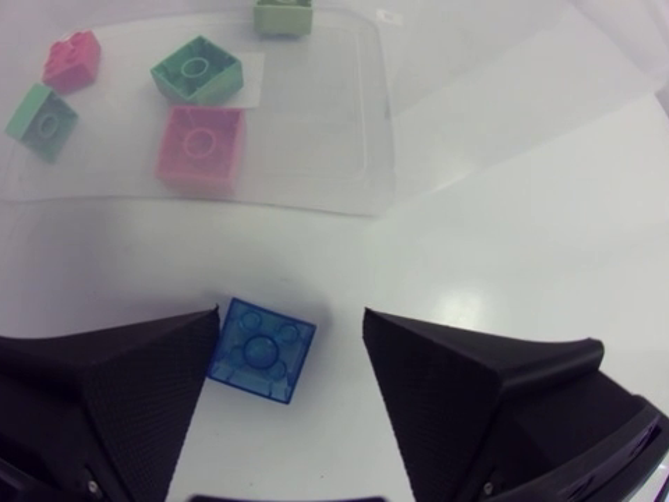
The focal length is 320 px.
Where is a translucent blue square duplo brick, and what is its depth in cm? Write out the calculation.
Position in the image: (262, 346)
Edges: (220, 337), (302, 365)
Span in pixels = √((302 − 220)² + (365 − 337)²) = 87 px
True span ≈ 3.1 cm
Distance = focal length × true span ÷ span in pixels = 320 × 3.1 ÷ 87 = 11.4 cm
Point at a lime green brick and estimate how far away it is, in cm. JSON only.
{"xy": [285, 16], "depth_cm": 14.0}
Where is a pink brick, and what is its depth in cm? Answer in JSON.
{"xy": [74, 56], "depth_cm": 13.2}
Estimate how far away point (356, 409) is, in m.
0.123
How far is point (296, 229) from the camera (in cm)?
13.8
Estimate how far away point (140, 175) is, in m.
0.139
